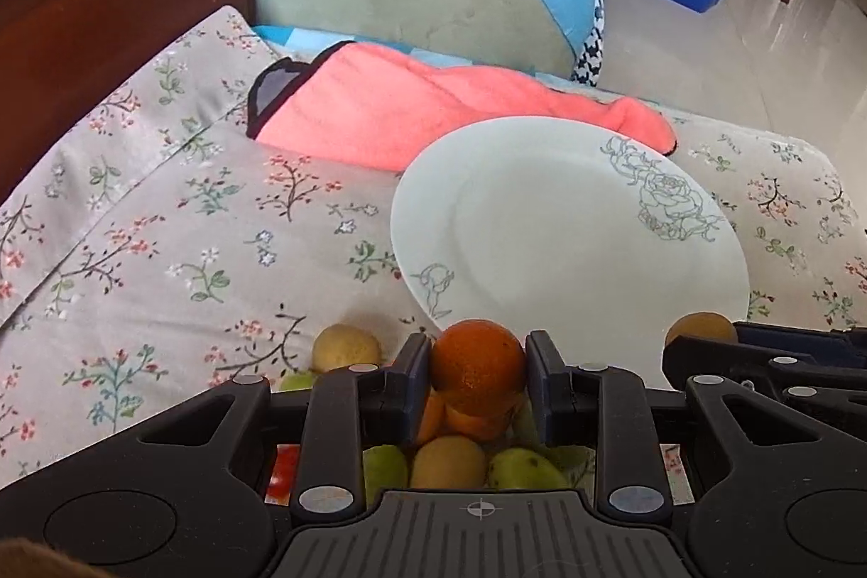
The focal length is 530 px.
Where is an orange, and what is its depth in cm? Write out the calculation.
Position in the image: (476, 359)
Edges: (477, 319), (477, 416)
Size in the image = 416 − 319 = 97 px
Actual size ≈ 2.6 cm
Distance from the camera = focal length × actual size ÷ size in the image = 530 × 2.6 ÷ 97 = 14.2 cm
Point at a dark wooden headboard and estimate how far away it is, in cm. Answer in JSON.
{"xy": [50, 3], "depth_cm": 21.5}
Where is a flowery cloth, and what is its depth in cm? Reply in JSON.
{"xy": [164, 257], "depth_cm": 24.7}
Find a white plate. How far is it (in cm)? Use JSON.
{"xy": [562, 228], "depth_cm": 30.1}
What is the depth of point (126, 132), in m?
0.286
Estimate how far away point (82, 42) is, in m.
0.255
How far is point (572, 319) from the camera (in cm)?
25.5
